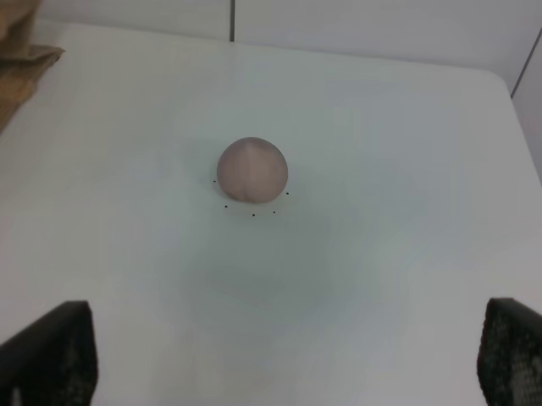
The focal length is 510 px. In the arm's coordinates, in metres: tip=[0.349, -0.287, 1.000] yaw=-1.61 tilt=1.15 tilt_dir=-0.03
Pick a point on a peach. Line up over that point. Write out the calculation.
Peach: pixel (251, 171)
Going straight down, the gripper lands: below the image
Gap right in the image ≈ -0.014 m
Gap up in the image ≈ 0.277 m
Image right, in the arm's axes = (cos(yaw), sin(yaw)) = (cos(-1.61), sin(-1.61)) = (-0.039, -0.999)
Image up, in the arm's axes = (-sin(yaw), cos(yaw)) = (0.999, -0.039)
Move = gap right * image right + gap up * image up = -0.014 * (-0.039, -0.999) + 0.277 * (0.999, -0.039) = (0.277, 0.003) m
Target = tip + move = (0.349, -0.287) + (0.277, 0.003) = (0.626, -0.284) m
Length of the move = sqrt(0.277^2 + 0.003^2) = 0.277 m
Already lined up (within 0.02 m)? 0.277 >= 0.02, so no
